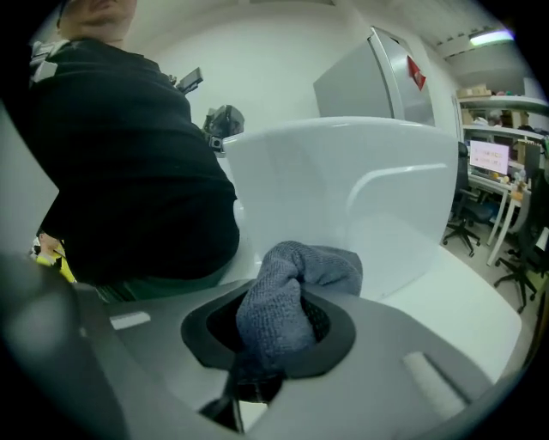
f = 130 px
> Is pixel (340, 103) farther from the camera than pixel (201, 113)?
No
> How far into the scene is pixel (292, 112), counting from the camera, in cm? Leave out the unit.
76.6
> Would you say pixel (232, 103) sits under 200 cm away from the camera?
Yes
